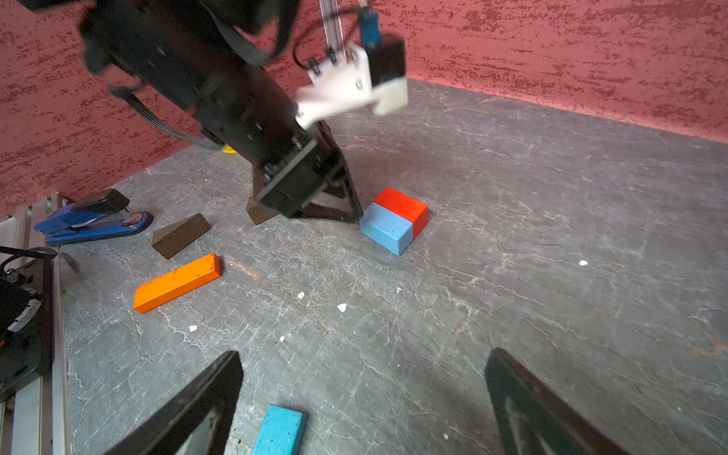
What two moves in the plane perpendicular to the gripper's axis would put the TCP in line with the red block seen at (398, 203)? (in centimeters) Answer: Right: 4 cm, then down: 3 cm
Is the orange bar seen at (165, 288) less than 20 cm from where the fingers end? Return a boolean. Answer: False
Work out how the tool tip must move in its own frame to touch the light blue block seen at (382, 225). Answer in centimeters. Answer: Right: 2 cm, then down: 4 cm, then forward: 19 cm
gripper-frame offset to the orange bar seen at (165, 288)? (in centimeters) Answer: Left: 22 cm, then down: 10 cm, then forward: 16 cm
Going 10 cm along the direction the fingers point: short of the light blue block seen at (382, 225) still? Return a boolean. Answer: True
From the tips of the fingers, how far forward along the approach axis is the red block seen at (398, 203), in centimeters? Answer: Approximately 22 cm
